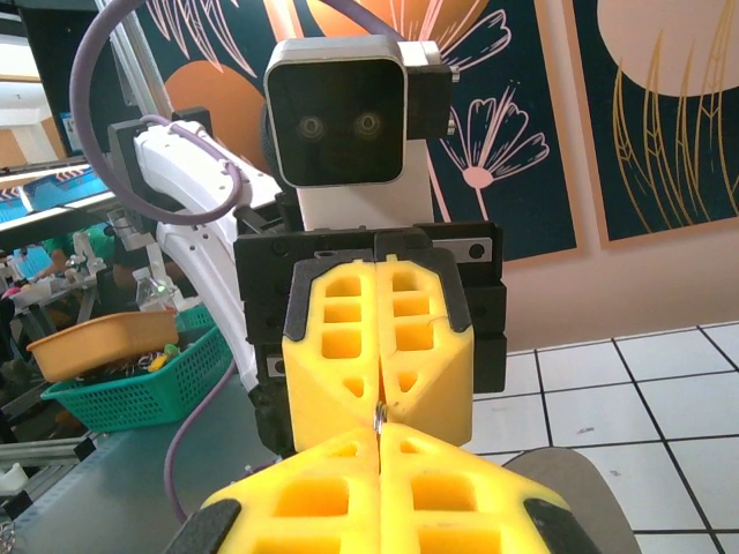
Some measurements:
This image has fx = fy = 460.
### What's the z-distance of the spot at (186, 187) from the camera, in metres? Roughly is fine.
Maybe 0.37m.

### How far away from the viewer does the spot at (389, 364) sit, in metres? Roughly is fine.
It's roughly 0.11m from the lens.

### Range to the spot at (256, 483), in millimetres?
Around 69mm.

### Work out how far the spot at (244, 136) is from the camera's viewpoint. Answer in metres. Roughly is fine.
Maybe 0.73m.

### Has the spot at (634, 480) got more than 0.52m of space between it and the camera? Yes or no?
No

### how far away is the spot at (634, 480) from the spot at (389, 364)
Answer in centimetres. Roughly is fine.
It's about 39cm.

